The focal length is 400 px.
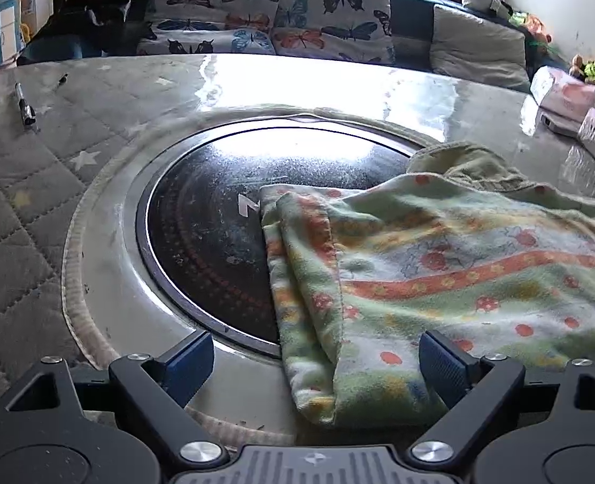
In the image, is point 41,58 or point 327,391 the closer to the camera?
point 327,391

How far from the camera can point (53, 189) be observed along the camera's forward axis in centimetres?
23.7

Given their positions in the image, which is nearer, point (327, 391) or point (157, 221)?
point (327, 391)

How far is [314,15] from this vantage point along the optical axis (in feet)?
5.25

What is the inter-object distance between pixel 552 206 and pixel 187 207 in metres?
0.27

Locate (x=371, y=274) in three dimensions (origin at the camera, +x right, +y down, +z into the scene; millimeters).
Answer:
(38, 17, 200)

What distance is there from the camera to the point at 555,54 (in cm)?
177.1

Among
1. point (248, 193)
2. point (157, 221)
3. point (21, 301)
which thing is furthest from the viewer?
point (248, 193)

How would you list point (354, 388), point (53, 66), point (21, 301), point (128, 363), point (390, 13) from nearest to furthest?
point (128, 363)
point (354, 388)
point (21, 301)
point (53, 66)
point (390, 13)

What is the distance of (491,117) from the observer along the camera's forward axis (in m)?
0.44

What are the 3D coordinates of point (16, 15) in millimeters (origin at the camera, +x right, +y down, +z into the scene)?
(-2423, -1911, 2333)

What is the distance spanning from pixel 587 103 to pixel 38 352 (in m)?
0.76

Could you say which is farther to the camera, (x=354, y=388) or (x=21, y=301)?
(x=21, y=301)

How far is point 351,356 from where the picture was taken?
0.15 meters

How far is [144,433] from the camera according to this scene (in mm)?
71

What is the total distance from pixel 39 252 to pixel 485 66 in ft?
6.87

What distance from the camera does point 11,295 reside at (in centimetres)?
16.8

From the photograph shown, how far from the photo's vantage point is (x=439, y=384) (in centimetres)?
12.2

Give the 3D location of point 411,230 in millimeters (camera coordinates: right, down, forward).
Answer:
(66, -7, 224)

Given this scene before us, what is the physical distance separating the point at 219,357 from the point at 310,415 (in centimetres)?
5.1

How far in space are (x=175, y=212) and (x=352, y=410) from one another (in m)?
0.16

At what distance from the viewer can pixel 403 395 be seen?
13.4 centimetres

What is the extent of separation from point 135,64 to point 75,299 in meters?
0.38
